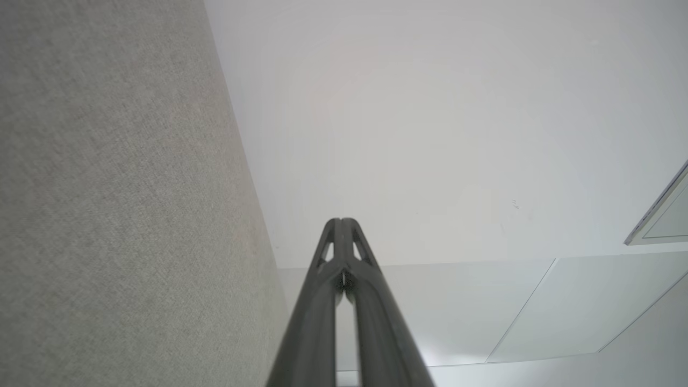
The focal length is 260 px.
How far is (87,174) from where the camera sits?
142 mm

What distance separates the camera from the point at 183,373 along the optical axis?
0.215m

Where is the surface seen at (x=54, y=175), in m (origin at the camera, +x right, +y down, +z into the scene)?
(-0.142, -0.004, 0.124)

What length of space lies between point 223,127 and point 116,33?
0.482 feet

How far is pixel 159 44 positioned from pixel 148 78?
1.32 inches

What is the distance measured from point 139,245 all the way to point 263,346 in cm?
33.3

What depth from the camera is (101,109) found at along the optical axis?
150 millimetres

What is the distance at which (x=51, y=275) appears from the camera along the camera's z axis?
123 millimetres

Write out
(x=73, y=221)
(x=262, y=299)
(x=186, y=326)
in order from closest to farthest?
(x=73, y=221) < (x=186, y=326) < (x=262, y=299)

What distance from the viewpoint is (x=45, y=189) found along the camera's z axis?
0.120 metres

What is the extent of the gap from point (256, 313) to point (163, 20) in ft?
1.242

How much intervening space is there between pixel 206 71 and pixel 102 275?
8.15 inches

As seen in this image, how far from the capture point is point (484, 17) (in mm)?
408

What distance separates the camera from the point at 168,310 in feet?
0.661

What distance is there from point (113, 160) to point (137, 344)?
0.124m

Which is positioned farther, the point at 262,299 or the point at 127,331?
the point at 262,299

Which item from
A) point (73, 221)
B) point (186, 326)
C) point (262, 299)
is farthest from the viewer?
point (262, 299)

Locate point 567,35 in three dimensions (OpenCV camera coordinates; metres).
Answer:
(0.374, -0.245, 0.415)

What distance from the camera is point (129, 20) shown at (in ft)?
0.559

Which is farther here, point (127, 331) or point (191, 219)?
point (191, 219)

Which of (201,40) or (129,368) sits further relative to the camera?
(201,40)

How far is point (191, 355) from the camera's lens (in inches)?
8.87

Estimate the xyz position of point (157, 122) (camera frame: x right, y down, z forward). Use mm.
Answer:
(-139, -47, 196)
